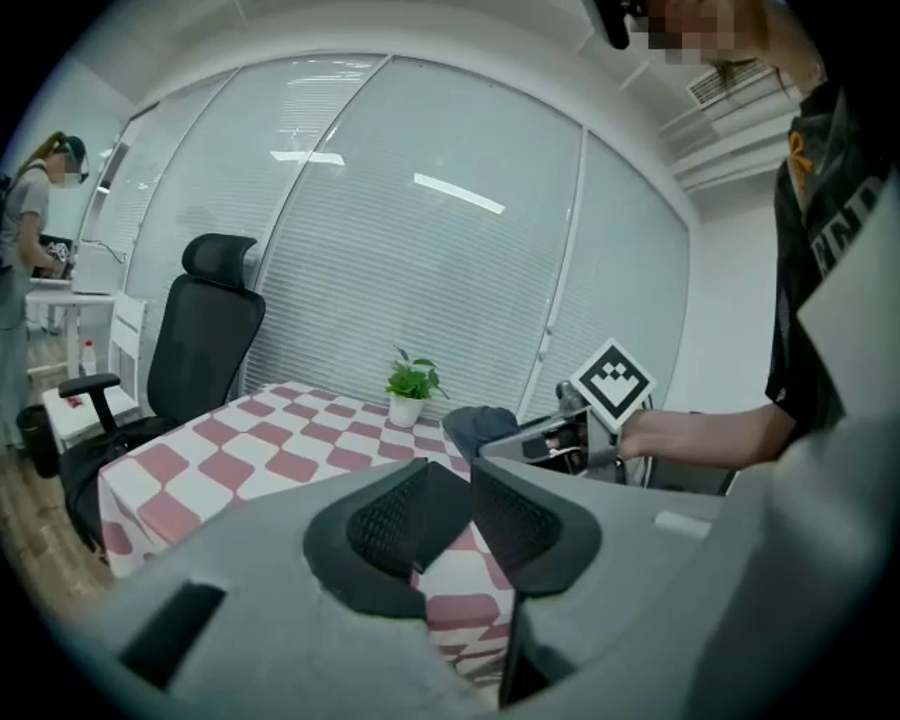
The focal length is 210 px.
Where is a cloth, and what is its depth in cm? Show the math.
Location: (476, 421)
Endpoints: (453, 442), (503, 408)
Apparent size = √((503 − 453)² + (442 − 408)²) = 60 px
True size ≈ 7.1 cm
Distance = focal length × true size / apparent size = 210 × 7.1 / 60 = 24.9 cm
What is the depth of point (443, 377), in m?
0.749
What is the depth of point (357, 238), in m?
0.640
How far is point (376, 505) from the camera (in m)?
0.066
